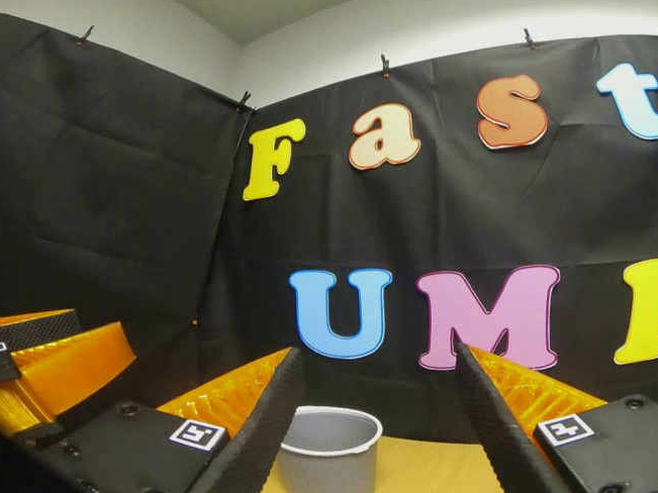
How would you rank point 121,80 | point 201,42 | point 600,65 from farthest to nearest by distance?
point 201,42 > point 121,80 > point 600,65

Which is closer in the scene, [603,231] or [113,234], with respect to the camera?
[603,231]

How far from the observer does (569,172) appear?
649 millimetres

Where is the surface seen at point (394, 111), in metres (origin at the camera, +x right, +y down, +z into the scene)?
(0.203, -0.492, 0.941)

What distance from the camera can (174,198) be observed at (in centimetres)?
104.2

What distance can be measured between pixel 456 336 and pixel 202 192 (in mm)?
997

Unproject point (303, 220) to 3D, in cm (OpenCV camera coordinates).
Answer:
(-8.1, -9.1, 101.9)

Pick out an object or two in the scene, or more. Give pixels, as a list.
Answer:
- tan desktop (426, 470)

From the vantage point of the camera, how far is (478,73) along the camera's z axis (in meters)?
0.81

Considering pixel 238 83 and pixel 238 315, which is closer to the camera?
pixel 238 315

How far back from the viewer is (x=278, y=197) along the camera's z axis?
1090 millimetres

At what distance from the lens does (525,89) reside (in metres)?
0.73

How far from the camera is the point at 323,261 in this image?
965 mm

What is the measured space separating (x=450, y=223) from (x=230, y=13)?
93.04 inches

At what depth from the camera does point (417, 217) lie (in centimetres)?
85.1

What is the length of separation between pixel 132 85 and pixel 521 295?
149.3cm

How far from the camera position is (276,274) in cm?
104.6

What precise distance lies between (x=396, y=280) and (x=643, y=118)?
0.91m
